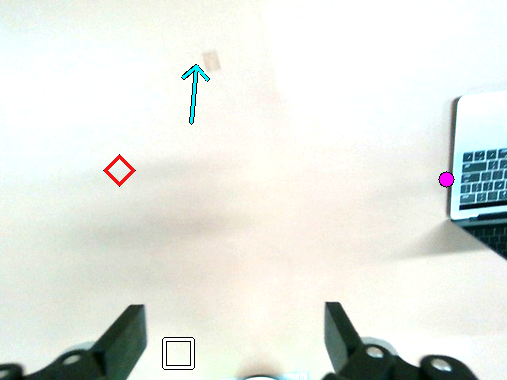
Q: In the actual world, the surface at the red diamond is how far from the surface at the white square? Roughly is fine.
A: Close to 401 millimetres.
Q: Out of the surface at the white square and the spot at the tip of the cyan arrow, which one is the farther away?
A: The surface at the white square is deeper.
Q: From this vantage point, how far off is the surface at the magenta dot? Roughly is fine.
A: The depth is 523 millimetres.
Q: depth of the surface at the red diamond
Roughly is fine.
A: I'd say 528 millimetres.
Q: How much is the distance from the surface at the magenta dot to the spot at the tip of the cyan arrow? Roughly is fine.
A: My estimate is 457 millimetres.
